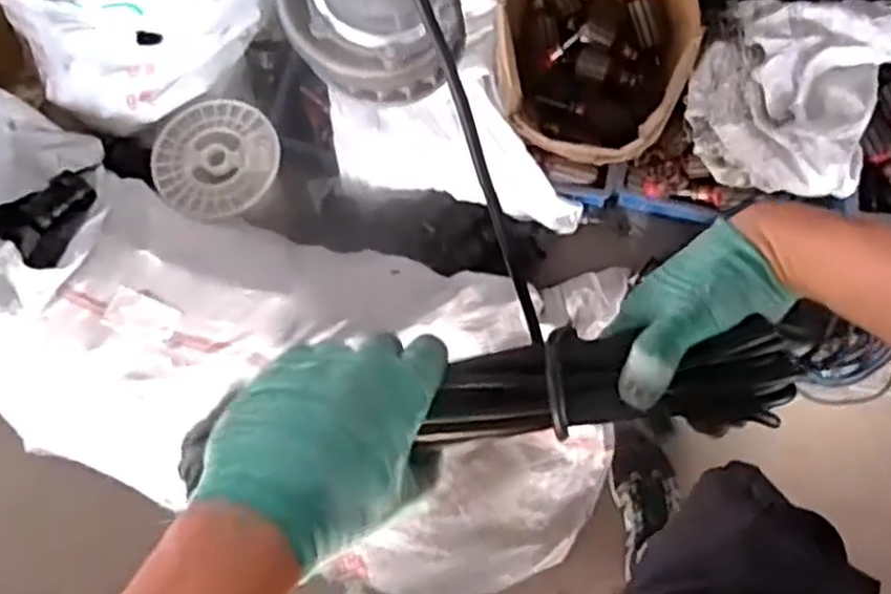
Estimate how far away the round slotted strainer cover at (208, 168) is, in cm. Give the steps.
Endpoints: (149, 161), (281, 161)
Physical size ≈ 21.8 cm
Size in pixels = 281 − 149 = 132 px
Focal length ≈ 790 px
Depth = focal length × physical size ÷ size in pixels = 790 × 21.8 ÷ 132 = 130.5 cm
